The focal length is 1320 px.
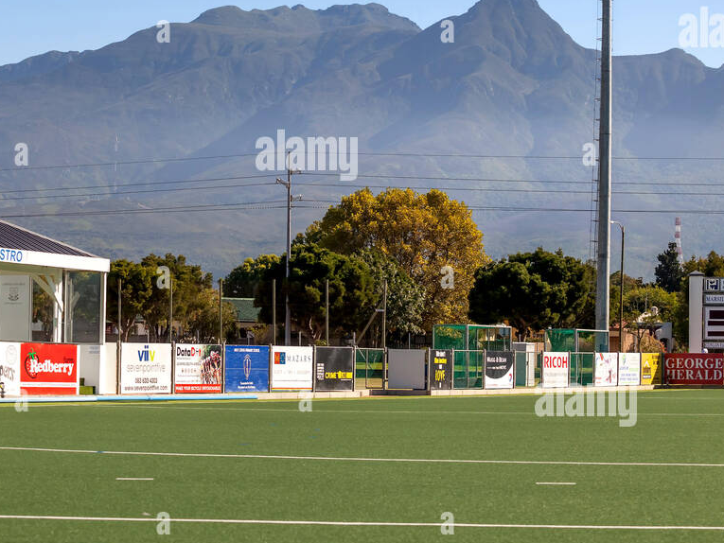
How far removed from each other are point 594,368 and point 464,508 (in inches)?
1691

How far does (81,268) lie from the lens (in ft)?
127

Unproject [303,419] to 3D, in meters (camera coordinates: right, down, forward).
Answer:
(-1.07, 2.69, 24.22)

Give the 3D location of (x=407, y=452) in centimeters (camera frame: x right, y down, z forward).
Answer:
(51, 206, 1525)

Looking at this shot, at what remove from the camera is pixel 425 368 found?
45.9m

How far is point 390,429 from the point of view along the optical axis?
20338mm

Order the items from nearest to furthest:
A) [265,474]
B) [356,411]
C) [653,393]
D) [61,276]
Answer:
[265,474], [356,411], [61,276], [653,393]

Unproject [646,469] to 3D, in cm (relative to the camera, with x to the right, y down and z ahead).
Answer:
(277, 193, 1314)

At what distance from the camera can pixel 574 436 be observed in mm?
19128

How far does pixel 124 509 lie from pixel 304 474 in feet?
10.7

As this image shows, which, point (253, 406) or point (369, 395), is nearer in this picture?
point (253, 406)

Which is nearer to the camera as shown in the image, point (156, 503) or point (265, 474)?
point (156, 503)

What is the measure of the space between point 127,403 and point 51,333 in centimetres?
663

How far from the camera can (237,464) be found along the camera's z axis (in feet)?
42.7

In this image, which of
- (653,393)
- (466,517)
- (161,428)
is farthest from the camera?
(653,393)

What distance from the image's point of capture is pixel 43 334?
38518mm

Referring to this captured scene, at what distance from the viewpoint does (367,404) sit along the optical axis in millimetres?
33926

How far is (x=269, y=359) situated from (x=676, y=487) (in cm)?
3154

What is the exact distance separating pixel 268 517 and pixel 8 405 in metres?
22.6

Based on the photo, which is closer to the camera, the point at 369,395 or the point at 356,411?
the point at 356,411

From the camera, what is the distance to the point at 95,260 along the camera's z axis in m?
39.3

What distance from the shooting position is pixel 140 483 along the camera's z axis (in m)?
10.9

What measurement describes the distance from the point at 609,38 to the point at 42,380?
2815cm
